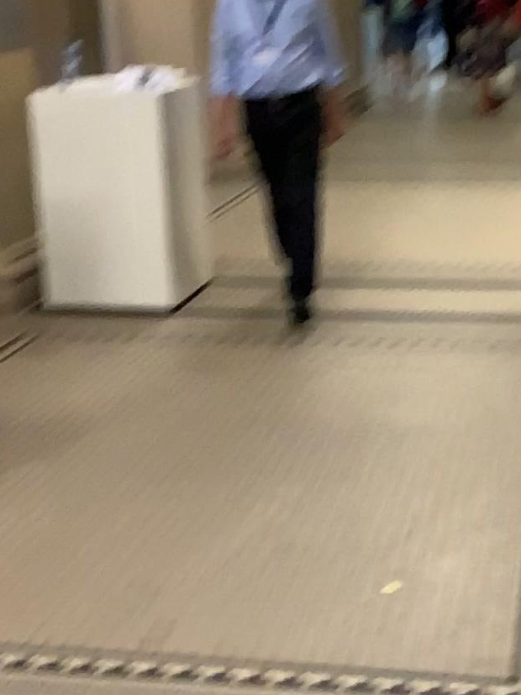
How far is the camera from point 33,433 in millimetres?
4556

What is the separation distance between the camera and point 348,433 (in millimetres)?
4399

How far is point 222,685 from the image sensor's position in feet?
9.55

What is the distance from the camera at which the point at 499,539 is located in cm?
354

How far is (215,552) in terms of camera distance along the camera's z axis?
3570 millimetres

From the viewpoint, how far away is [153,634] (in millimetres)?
3152
